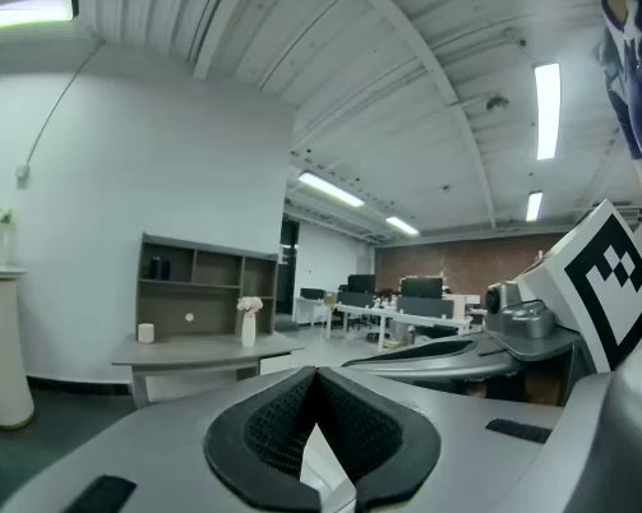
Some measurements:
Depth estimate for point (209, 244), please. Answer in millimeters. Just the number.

1126

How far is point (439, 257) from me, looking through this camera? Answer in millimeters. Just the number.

4310

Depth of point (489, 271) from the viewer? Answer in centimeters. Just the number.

342.7

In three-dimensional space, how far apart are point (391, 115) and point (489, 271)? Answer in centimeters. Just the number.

377.3

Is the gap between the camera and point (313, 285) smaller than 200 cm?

no

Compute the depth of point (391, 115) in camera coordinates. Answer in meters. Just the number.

1.681

